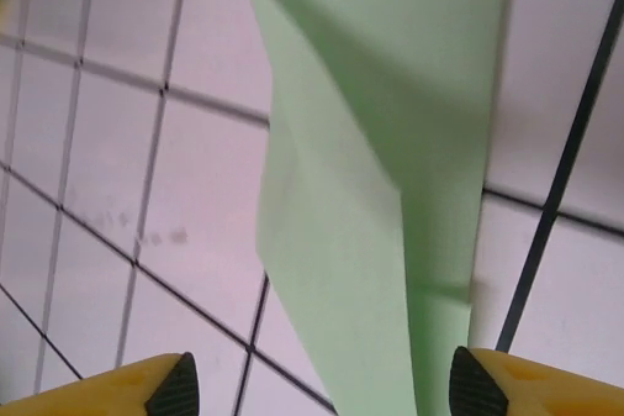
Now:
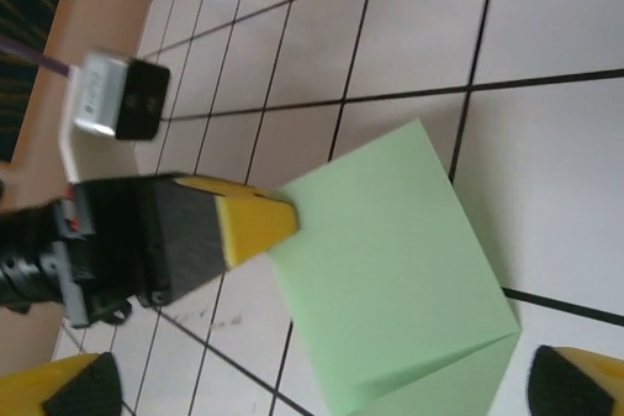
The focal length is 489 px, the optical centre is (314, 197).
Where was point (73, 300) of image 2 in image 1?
out of view
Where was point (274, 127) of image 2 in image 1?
out of view
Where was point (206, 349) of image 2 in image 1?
[136, 272]
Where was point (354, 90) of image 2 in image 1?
out of view
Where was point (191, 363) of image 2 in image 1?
[115, 284]
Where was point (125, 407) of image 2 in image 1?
[30, 324]
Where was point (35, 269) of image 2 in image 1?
out of view
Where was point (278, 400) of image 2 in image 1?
[255, 360]
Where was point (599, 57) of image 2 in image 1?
out of view
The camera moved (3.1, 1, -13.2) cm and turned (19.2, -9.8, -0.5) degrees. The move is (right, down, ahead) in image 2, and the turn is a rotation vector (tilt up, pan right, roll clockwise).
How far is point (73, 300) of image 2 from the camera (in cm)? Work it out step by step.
Same point in image 1: out of view, so can't triangulate
Depth ≈ 21.7 cm
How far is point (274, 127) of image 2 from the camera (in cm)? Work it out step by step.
Same point in image 1: out of view, so can't triangulate
Depth ≈ 39.4 cm
